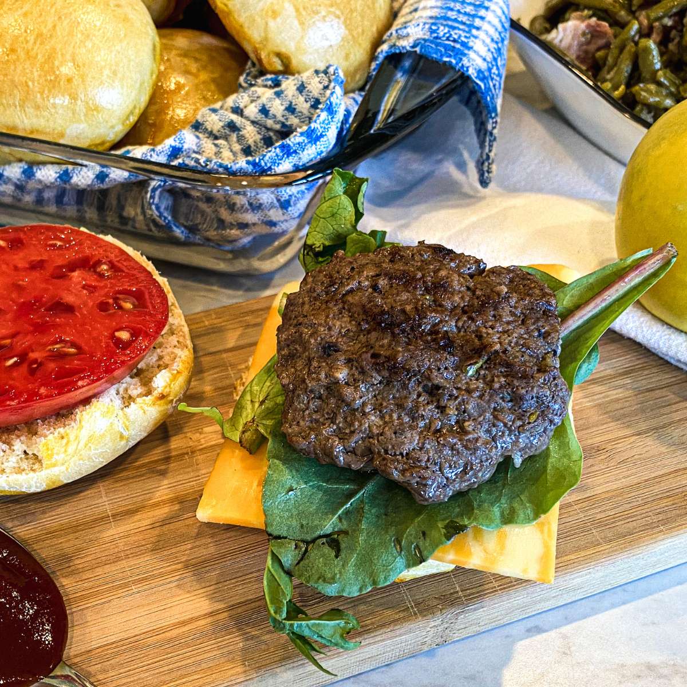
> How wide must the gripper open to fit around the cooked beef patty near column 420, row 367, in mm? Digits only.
87
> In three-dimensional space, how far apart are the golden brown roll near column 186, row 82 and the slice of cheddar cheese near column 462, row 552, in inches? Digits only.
8.9
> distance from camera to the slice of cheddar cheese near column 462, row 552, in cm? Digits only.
35.1
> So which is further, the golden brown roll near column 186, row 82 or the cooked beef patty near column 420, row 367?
golden brown roll
